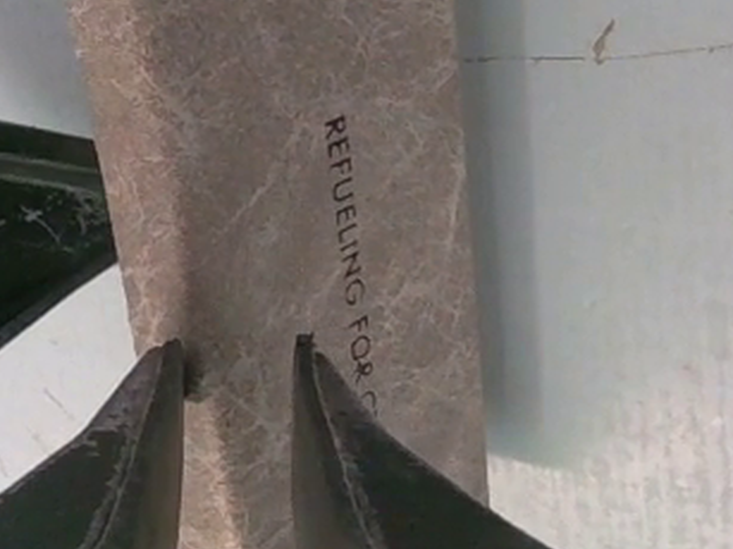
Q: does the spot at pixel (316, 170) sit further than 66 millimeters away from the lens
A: Yep.
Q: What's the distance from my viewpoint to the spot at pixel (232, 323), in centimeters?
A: 15.2 centimeters, roughly.
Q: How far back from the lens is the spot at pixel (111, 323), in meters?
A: It's about 0.306 meters away.
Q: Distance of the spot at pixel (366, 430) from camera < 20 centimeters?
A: Yep.
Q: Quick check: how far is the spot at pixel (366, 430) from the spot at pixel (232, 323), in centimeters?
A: That's roughly 4.9 centimeters.
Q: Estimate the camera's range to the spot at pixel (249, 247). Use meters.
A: Its depth is about 0.151 meters.
